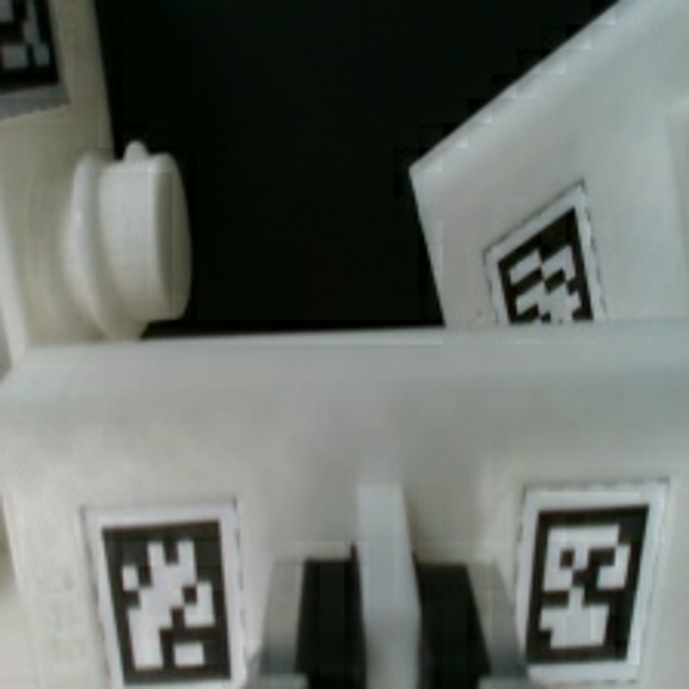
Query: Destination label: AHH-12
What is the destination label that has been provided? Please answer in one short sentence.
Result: The destination label is AHH-12.
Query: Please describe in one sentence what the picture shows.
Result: The picture shows several white parts bearing black-and-white square markers against a dark background, with a round white knob-like piece at the left and gripper fingers at the bottom edge.
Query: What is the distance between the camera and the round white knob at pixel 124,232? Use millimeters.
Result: 98
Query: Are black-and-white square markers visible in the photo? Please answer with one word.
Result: Yes
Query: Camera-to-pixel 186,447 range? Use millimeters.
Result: 74
